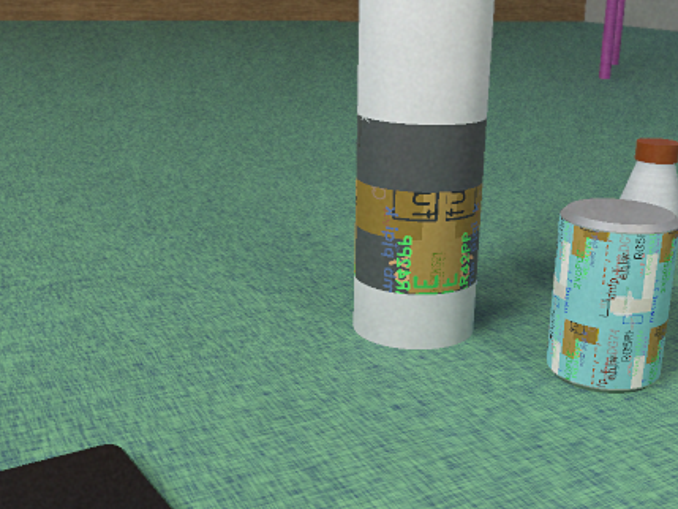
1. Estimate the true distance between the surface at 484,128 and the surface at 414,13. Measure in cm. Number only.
9.4
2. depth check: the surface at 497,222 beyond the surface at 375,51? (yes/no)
yes
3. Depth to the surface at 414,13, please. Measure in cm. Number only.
57.9
